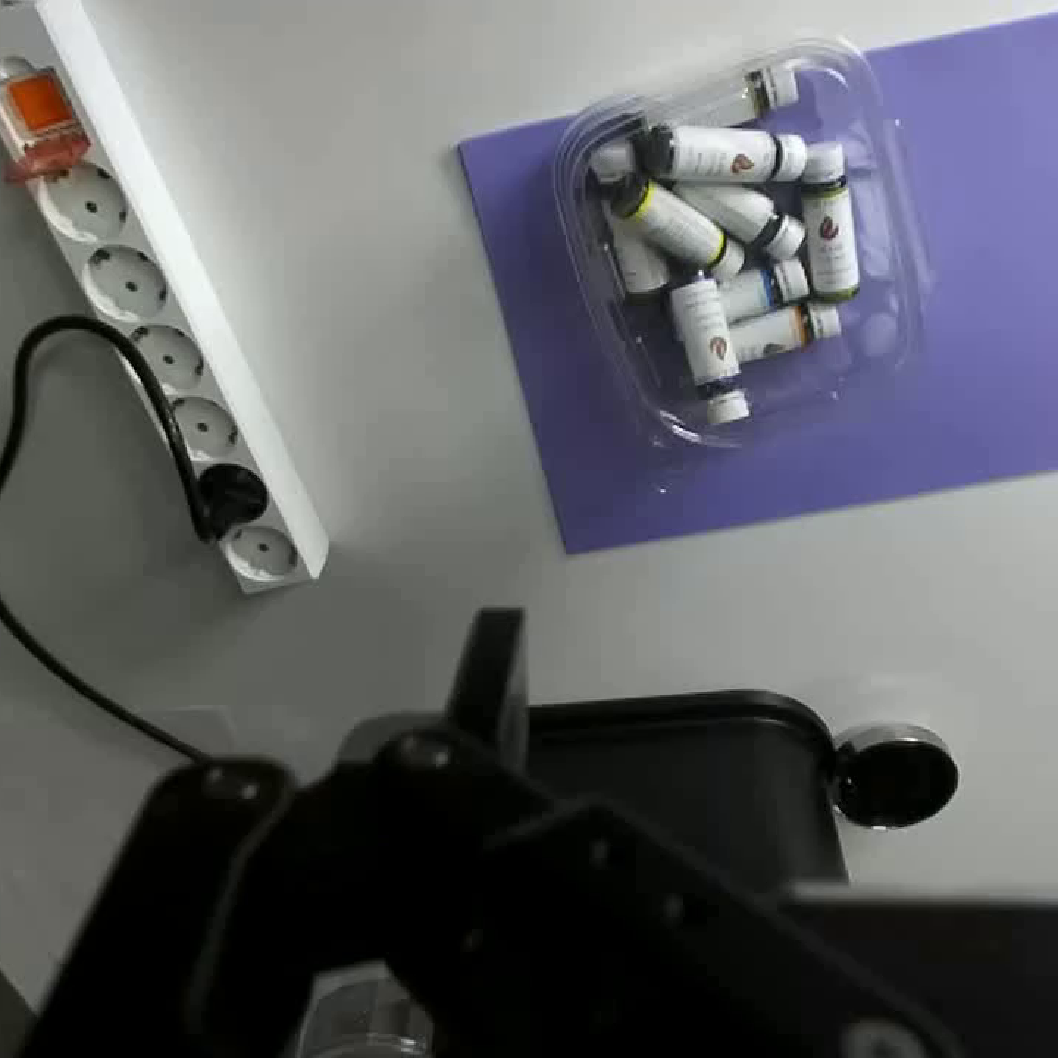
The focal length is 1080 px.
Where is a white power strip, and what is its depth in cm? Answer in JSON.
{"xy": [106, 203], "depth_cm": 52.2}
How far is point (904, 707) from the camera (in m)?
0.765
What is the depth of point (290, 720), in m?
0.752
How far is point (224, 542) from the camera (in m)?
0.627
